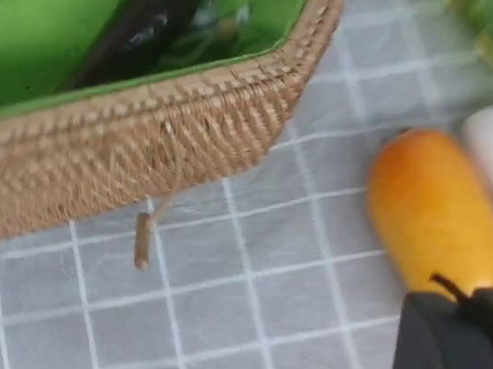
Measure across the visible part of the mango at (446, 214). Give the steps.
True size: about 6.2 cm
Opposite edges: (384, 247), (487, 193)
Size in the image = sqrt((487 - 384)^2 + (247 - 193)^2) = 116 px
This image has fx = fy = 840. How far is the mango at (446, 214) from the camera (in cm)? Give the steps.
Distance = focal length * true size / size in the image = 840 * 6.2 / 116 = 44.9 cm
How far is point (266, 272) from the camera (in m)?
0.488
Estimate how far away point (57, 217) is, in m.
0.483
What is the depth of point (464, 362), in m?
0.096
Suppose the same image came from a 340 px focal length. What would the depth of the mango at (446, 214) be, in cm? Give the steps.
Distance = focal length * true size / size in the image = 340 * 6.2 / 116 = 18.2 cm
